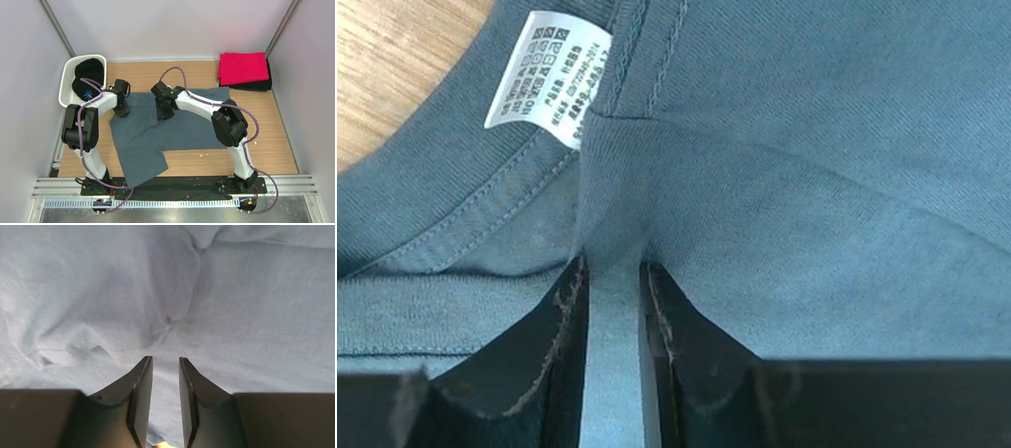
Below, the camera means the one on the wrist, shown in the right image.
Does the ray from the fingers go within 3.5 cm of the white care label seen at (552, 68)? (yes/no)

No.

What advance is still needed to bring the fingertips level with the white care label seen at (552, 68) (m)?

~0.02 m.

